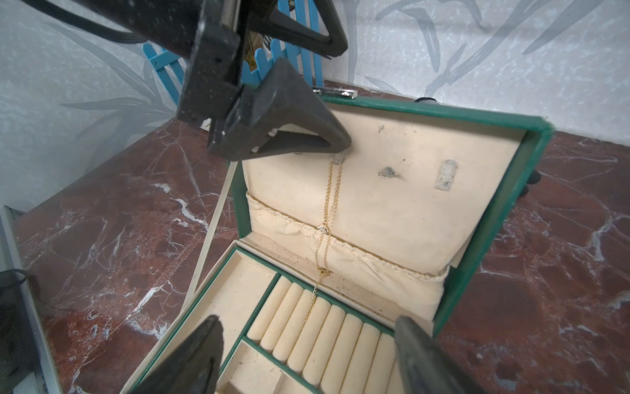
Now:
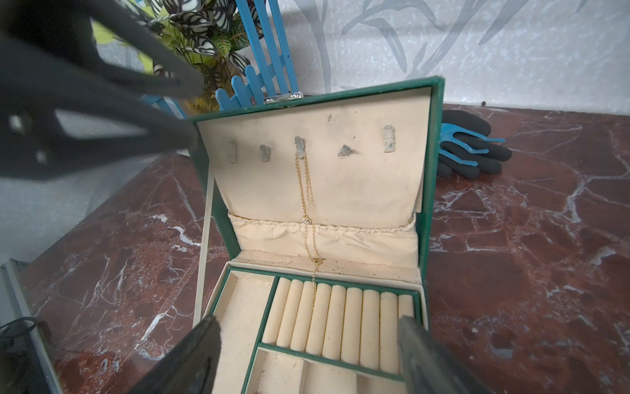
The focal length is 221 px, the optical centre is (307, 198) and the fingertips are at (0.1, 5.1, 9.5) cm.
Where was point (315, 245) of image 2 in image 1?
[326, 256]
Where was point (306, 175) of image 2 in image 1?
[337, 183]
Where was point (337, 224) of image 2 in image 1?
[356, 244]
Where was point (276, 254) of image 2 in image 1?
[284, 249]
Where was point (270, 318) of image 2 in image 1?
[261, 313]
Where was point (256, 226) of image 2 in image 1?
[271, 215]
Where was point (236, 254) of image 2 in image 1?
[245, 234]
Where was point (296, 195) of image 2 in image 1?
[320, 199]
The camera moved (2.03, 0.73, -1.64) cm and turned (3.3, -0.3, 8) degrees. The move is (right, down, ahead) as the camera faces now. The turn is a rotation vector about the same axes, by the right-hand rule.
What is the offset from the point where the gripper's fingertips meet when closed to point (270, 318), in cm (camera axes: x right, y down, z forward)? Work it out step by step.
In image 1: (261, 313)
Lens distortion: small
Corrected for the turn = (261, 313) rotated by (-3.3, 0.3, -8) degrees = (279, 335)
Shift in y = 335 - 318 = 17 px
Pixels from centre = 335 - 198 = 137 px
Depth = (focal length · move down - pixels from centre · move ahead) / shift = (221 · 0.73 - 137 · (-1.64)) / 17 = (161.33 - (-224.68)) / 17 = 386.01 / 17 = 22.7 cm
Right of the camera ≈ -3.8 cm
Down from the camera ≈ 11.4 cm
Offset = (right, down, depth) - fingertips = (-3.8, 11.4, 22.7) - (0.1, 5.1, 9.5) = (-3.9, 6.3, 13.2) cm
Between the fingers? no
